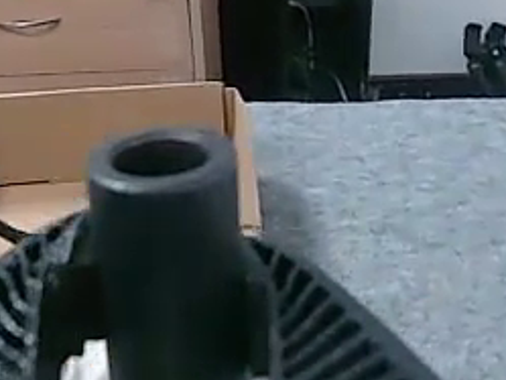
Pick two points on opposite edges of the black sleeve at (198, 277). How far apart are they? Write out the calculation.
Actual span ≈ 2.1 cm
Edges: (102, 295), (256, 267)
Apparent span = √((256 - 102)² + (295 - 267)²) = 157 px
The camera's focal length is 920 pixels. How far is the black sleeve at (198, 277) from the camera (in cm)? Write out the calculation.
Distance = focal length · actual span / apparent span = 920 · 2.1 / 157 = 12.3 cm
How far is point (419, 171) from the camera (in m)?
0.56
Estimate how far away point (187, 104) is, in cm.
56.7
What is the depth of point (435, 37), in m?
1.68
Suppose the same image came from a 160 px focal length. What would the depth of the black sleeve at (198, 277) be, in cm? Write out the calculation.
Distance = focal length · actual span / apparent span = 160 · 2.1 / 157 = 2.1 cm
